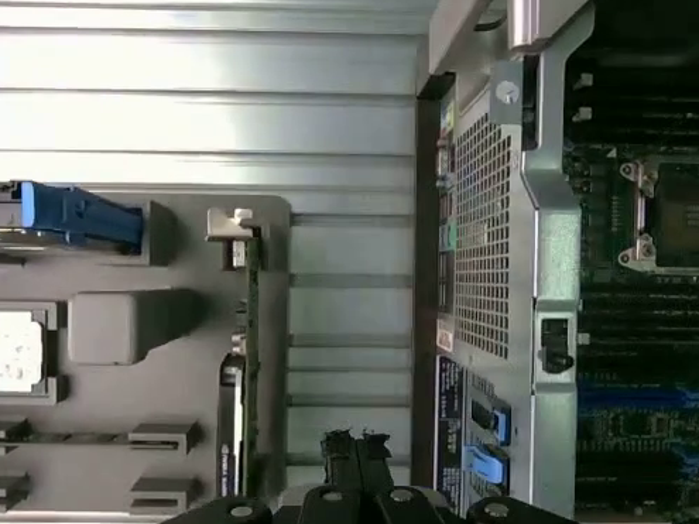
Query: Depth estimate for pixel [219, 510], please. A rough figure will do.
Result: Approximately 98 millimetres
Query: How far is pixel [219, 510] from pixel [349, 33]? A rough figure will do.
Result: Approximately 334 millimetres
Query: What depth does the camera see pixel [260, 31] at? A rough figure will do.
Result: Approximately 366 millimetres
